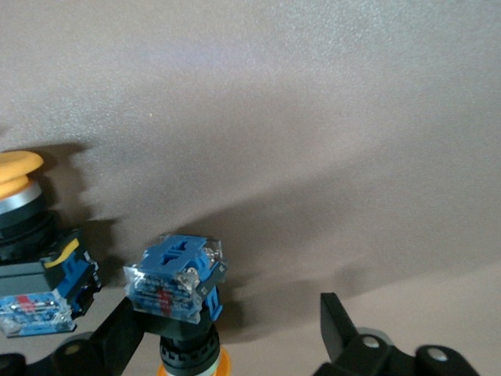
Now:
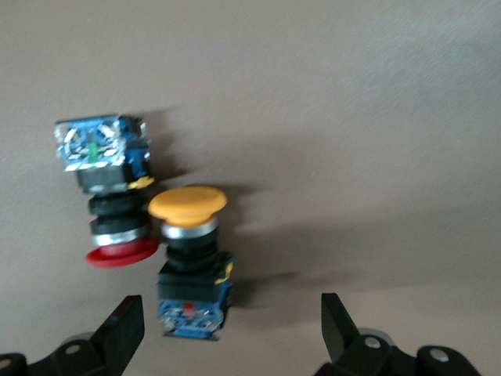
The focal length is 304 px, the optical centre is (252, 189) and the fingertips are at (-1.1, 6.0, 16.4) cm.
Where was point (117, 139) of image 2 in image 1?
out of view
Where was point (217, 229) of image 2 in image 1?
[39, 199]
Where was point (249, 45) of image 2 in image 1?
out of view
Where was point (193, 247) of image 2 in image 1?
[2, 227]
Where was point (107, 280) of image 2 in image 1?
out of view
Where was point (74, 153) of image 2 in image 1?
out of view
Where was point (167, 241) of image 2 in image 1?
out of view
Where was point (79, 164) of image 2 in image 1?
out of view
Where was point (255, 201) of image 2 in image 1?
[92, 159]
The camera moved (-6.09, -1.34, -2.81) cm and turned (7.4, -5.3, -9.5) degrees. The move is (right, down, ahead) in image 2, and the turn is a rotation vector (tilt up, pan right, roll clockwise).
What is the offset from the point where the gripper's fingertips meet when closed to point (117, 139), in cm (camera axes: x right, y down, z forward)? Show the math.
Same point in image 1: out of view, so can't triangulate
Depth by eye ~ 14.8 cm
Right of the camera = (x - centre x) * depth / focal length = (117 - 252) * 14.8 / 304 = -6.6 cm
Down from the camera = (y - centre y) * depth / focal length = (139 - 189) * 14.8 / 304 = -2.4 cm
From the fingertips = (right, down, depth) - fingertips = (-6.6, -2.4, 14.8) - (-1.1, 6.0, 16.4) = (-5.5, -8.4, -1.6) cm
Between the fingers? no
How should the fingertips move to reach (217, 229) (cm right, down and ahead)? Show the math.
Same point in image 1: (39, 199)
Lens distortion: small
Corrected for the turn = (39, 199) rotated by (-7.4, 5.3, 9.5) degrees = (75, 205)
Parallax in x = 75 - 217 = -142 px
Pixels from centre = 75 - 252 = -177 px
Depth = (focal length * move right - pixels from centre * move ahead) / parallax = (304 * (-6.09) - (-177) * (-2.81)) / (-142) = (-1851.36 - 497.37) / (-142) = -2348.73 / (-142) = 16.5 cm
Right of the camera = (x - centre x) * depth / focal length = (217 - 252) * 16.5 / 304 = -1.9 cm
Down from the camera = (y - centre y) * depth / focal length = (229 - 189) * 16.5 / 304 = 2.2 cm
From the fingertips = (right, down, depth) - fingertips = (-1.9, 2.2, 16.5) - (-1.1, 6.0, 16.4) = (-0.8, -3.8, 0.1) cm
Between the fingers? no
